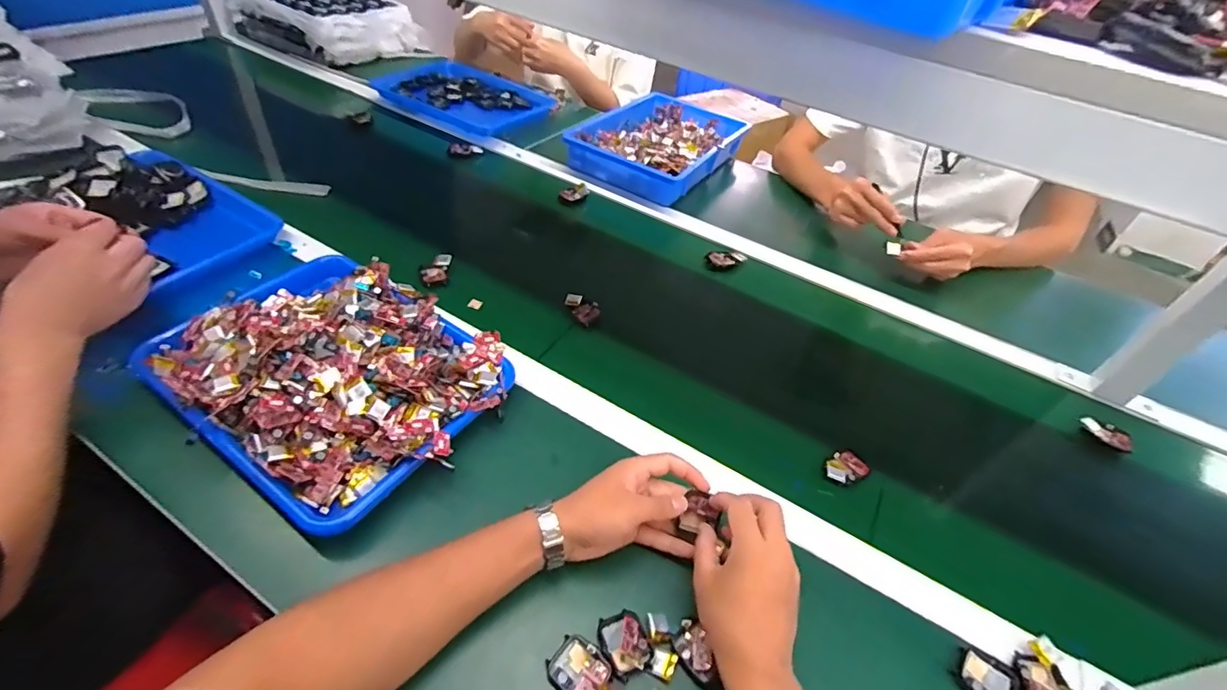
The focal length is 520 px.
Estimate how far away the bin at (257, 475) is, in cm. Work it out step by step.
Endpoints: (307, 534), (505, 358)
Actual span ~ 27.9 cm
Apparent span = sqrt((505 - 307)**2 + (534 - 358)**2) = 265 px
Distance = focal length * actual span / apparent span = 520 * 27.9 / 265 = 54.7 cm
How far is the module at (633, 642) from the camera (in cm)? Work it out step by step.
Endpoints: (599, 646), (674, 646)
Actual span ~ 6.0 cm
Apparent span = 674 - 599 = 75 px
Distance = focal length * actual span / apparent span = 520 * 6.0 / 75 = 41.6 cm
